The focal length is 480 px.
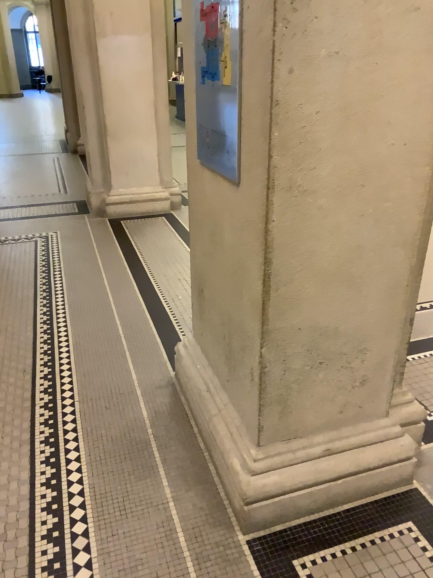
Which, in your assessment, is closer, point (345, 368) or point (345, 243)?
point (345, 243)

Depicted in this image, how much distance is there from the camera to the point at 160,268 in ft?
12.6

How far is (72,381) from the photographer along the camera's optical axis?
252cm

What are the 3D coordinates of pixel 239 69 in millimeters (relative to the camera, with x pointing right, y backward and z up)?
(65, -1335, 591)

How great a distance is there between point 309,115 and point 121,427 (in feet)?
5.27

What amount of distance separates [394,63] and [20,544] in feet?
6.36

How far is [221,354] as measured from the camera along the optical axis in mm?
1968

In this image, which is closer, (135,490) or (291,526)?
(291,526)

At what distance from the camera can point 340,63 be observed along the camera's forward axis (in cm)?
123

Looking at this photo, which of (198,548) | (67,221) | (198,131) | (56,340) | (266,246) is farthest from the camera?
(67,221)

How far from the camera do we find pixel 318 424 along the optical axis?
1.75 metres

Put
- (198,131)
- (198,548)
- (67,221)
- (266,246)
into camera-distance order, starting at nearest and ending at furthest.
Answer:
(266,246)
(198,548)
(198,131)
(67,221)

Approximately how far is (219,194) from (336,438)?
0.99 meters

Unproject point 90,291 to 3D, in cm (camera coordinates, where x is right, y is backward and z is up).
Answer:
(-92, -352, -6)

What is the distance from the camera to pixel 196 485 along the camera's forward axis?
74.9 inches

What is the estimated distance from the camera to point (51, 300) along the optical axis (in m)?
3.39

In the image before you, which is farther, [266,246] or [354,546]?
[354,546]

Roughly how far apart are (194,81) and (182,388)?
143 cm

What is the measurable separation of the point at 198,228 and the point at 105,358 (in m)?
1.07

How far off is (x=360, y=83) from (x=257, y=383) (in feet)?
3.21

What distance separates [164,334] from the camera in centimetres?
296

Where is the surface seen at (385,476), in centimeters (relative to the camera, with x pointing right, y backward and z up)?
(65, -184, -74)

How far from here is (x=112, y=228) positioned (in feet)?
15.6
